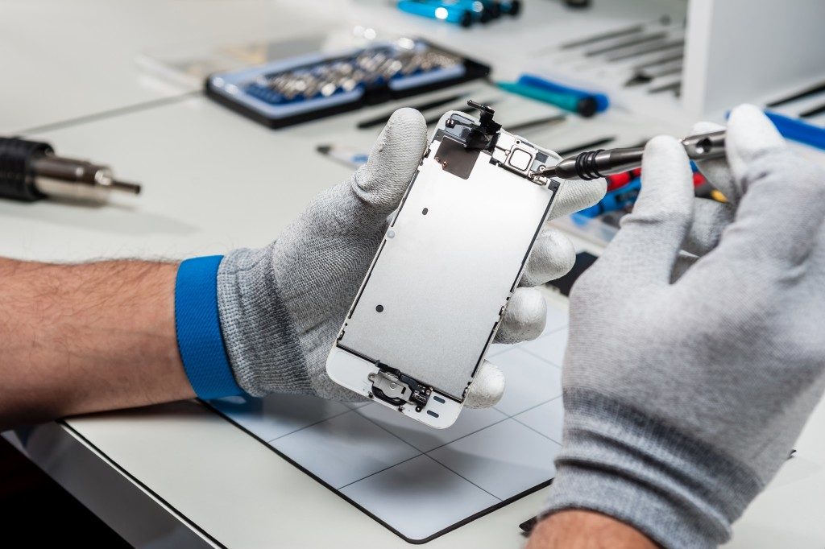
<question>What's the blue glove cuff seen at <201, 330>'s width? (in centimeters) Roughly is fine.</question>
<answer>About 2cm.</answer>
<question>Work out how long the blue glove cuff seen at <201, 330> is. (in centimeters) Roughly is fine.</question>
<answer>About 6cm.</answer>
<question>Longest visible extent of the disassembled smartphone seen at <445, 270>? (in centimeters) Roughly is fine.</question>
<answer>About 12cm.</answer>
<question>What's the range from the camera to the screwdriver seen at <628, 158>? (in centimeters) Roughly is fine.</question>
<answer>About 60cm.</answer>
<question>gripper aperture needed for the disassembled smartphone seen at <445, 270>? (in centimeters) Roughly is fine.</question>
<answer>About 6cm.</answer>
